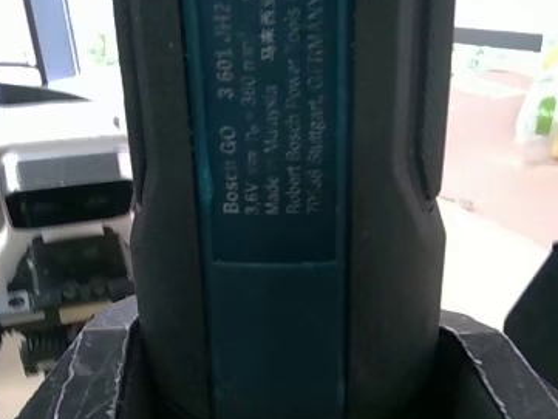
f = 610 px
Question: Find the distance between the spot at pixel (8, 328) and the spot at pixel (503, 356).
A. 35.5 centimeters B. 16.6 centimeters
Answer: B

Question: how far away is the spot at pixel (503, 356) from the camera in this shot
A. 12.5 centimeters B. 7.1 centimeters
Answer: B

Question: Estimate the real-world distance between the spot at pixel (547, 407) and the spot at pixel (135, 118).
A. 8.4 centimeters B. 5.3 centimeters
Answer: B

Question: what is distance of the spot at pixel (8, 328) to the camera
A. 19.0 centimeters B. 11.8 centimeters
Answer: A

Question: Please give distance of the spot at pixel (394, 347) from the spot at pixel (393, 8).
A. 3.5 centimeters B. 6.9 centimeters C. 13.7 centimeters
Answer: A

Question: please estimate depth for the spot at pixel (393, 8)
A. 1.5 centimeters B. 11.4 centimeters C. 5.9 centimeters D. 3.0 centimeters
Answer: C

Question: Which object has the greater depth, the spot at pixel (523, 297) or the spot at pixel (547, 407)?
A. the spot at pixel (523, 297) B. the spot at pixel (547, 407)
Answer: A

